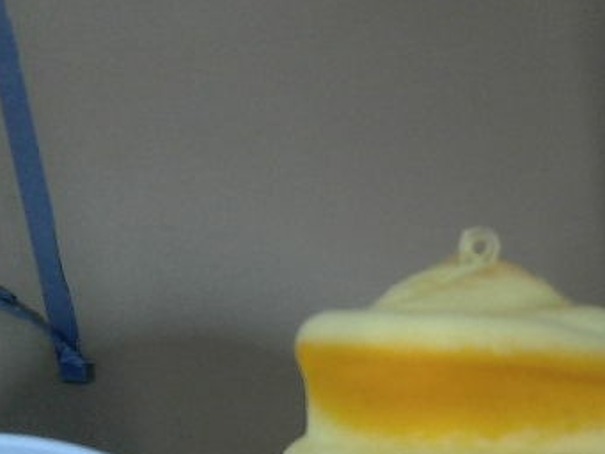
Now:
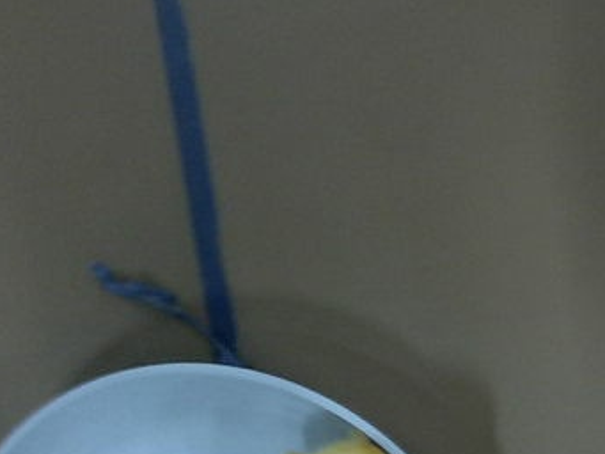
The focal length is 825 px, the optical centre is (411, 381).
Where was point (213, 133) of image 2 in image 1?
[52, 135]
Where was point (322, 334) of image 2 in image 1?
[167, 331]
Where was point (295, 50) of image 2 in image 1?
[131, 55]
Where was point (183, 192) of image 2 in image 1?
[23, 193]
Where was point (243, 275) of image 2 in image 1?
[87, 275]
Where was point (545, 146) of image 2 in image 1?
[374, 149]
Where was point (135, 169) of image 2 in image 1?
out of view
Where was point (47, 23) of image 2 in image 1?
out of view
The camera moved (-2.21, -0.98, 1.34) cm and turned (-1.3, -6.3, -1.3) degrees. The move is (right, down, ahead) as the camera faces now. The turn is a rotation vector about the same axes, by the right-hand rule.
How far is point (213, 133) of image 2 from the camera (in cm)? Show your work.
In image 1: (52, 135)
Lens distortion: small
Without the rotation = (52, 135) rotated by (1.3, 6.3, 1.3) degrees = (159, 118)
Shift in x = 159 - 213 = -54 px
Pixels from centre = 159 - 411 = -252 px
Depth = (focal length * move right - pixels from centre * move ahead) / shift = (825 * (-2.21) - (-252) * 1.34) / (-54) = (-1823.25 - (-337.68)) / (-54) = -1485.57 / (-54) = 27.5 cm
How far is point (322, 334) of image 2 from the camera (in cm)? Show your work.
In image 1: (167, 331)
Lens distortion: small
Without the rotation = (167, 331) rotated by (1.3, 6.3, 1.3) degrees = (264, 309)
Shift in x = 264 - 322 = -58 px
Pixels from centre = 264 - 411 = -147 px
Depth = (focal length * move right - pixels from centre * move ahead) / shift = (825 * (-2.21) - (-147) * 1.34) / (-58) = (-1823.25 - (-196.98)) / (-58) = -1626.27 / (-58) = 28.0 cm
